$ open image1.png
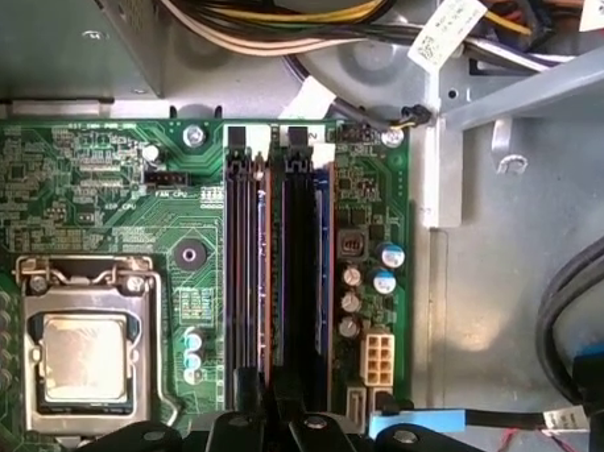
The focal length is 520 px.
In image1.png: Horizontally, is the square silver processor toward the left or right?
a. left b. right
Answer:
a. left
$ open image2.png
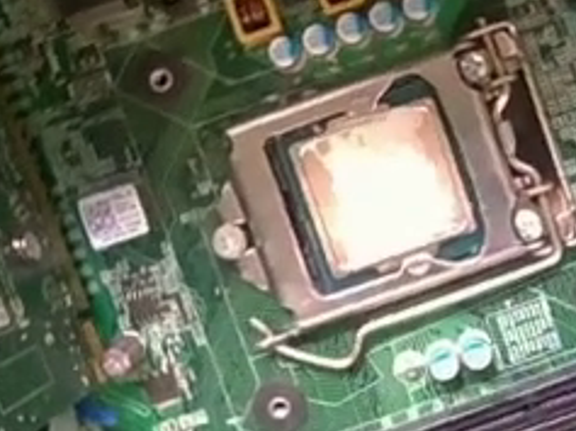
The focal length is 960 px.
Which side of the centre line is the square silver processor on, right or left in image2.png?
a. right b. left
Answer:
a. right
